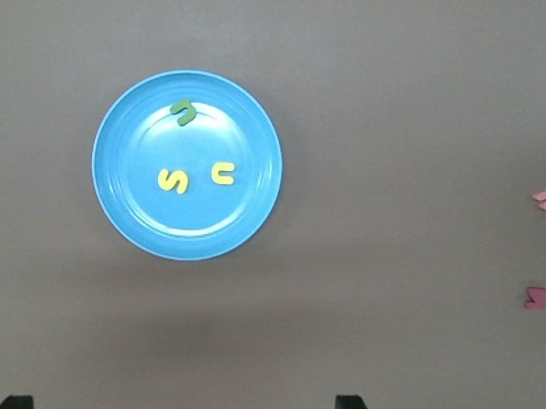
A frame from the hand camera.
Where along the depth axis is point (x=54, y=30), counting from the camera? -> 51.5 cm.
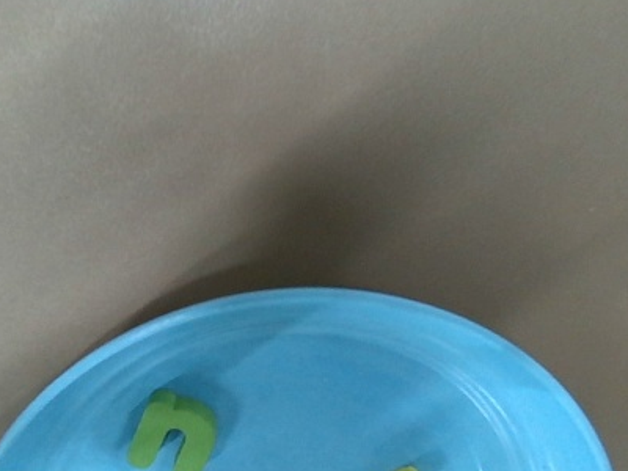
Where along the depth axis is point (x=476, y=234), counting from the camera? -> 18.3 cm.
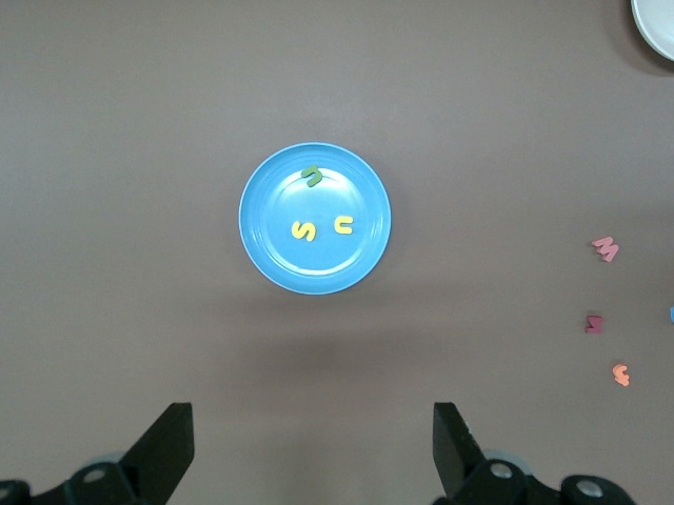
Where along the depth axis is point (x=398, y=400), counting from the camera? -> 59.0 cm.
